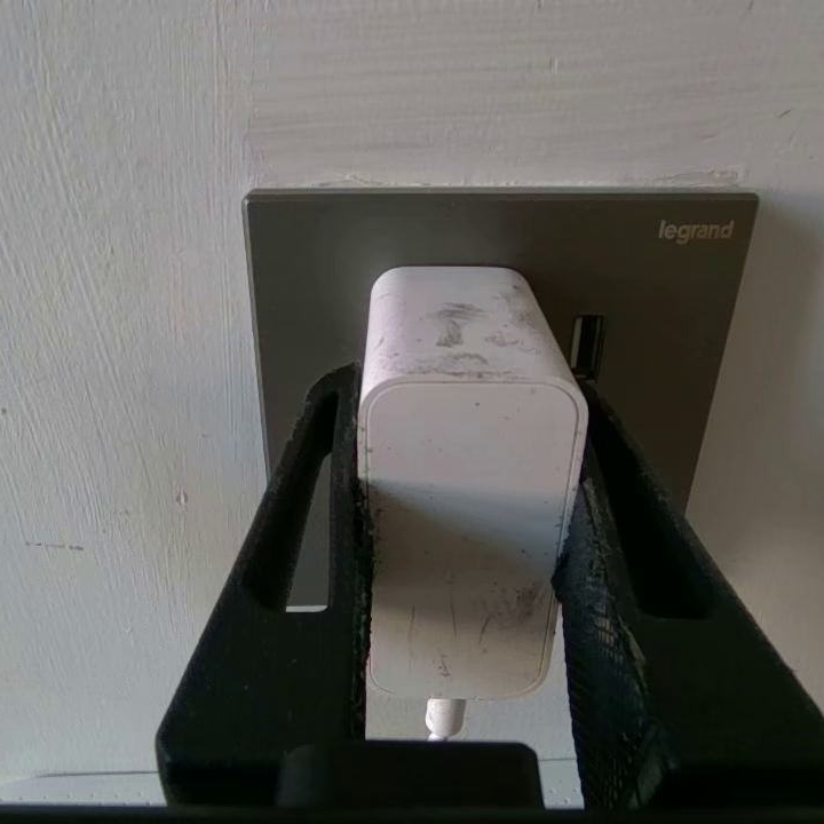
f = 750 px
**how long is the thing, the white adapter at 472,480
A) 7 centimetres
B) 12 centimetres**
A

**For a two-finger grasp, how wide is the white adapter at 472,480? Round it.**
3 centimetres

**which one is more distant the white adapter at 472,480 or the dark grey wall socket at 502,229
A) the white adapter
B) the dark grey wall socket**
B

